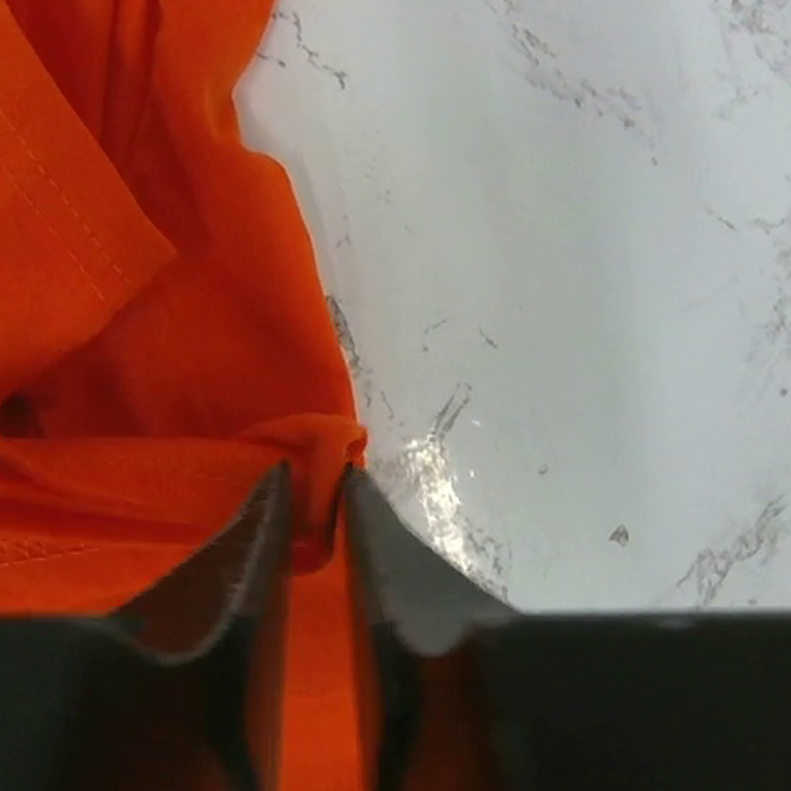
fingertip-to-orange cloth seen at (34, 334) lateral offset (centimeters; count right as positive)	-6.0
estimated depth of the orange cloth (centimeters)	15.4
